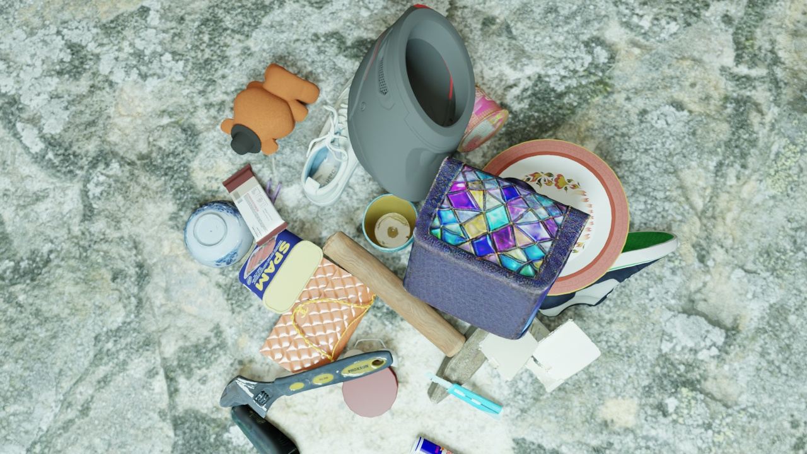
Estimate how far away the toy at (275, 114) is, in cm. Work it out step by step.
Opposite edges: (299, 77), (234, 151)
Real span parallel to the image plane ≈ 15.8 cm
Span in the image = √((299 − 234)² + (151 − 77)²) = 98 px
Focal length ≈ 580 px
Distance = focal length × real span / span in the image = 580 × 15.8 / 98 = 93.5 cm
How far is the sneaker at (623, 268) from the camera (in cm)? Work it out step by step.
Opposite edges: (546, 316), (664, 231)
Real span parallel to the image plane ≈ 22.2 cm
Span in the image = √((664 − 546)² + (316 − 231)²) = 145 px
Distance = focal length × real span / span in the image = 580 × 22.2 / 145 = 88.8 cm
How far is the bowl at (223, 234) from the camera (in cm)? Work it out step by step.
Opposite edges: (184, 236), (253, 236)
Real span parallel to the image plane ≈ 11.1 cm
Span in the image = 253 − 184 = 69 px
Distance = focal length × real span / span in the image = 580 × 11.1 / 69 = 93.3 cm
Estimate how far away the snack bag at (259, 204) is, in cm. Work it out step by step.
Opposite edges: (233, 173), (274, 236)
Real span parallel to the image plane ≈ 11.8 cm
Span in the image = √((274 − 233)² + (236 − 173)²) = 75 px
Distance = focal length × real span / span in the image = 580 × 11.8 / 75 = 91.3 cm
